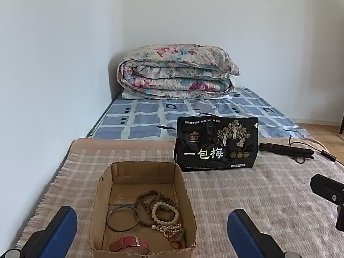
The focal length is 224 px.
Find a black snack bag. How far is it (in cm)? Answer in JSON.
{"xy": [216, 148], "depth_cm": 58.7}
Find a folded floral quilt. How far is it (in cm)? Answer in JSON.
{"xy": [178, 72], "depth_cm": 126.6}
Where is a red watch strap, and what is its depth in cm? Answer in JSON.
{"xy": [129, 243], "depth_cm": 32.2}
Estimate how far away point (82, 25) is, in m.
0.748
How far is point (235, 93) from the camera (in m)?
1.521
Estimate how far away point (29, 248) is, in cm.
7.9
